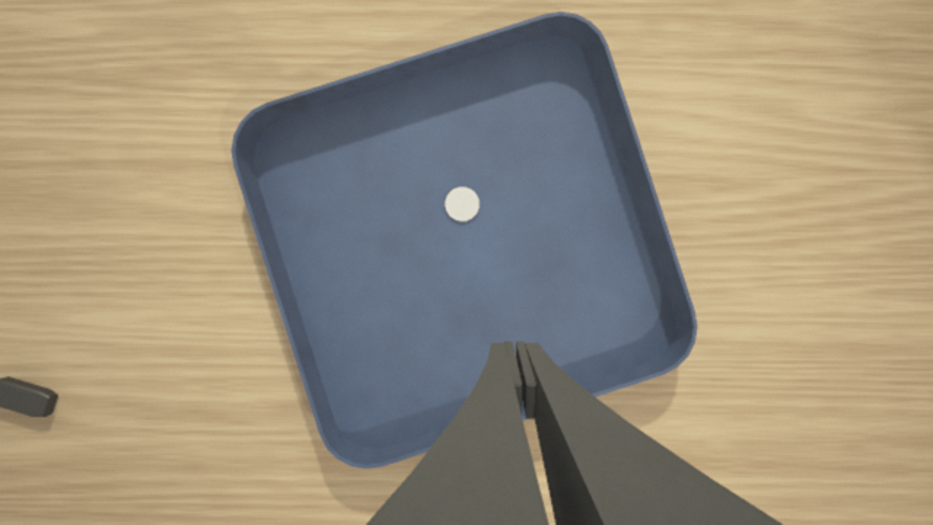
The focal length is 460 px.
Operator: To center the USB stick at column 26, row 397 on the gripper's axis, what sideways and vertical motion is required? A rough figure will do.
Robot: Left by 302 mm, then down by 85 mm
Operator: From the hand camera, give the coin at column 462, row 203's vertical offset from the gripper centerline. A rough figure will do.
Robot: Up by 38 mm
Operator: Is the tray at column 439, row 280 located on the left relative to the gripper in this image? Return a boolean.
Robot: True
Operator: If the end effector travels 100 mm straight along where it's pointed, does it stop short of the USB stick at column 26, row 397? Return a boolean.
Robot: True
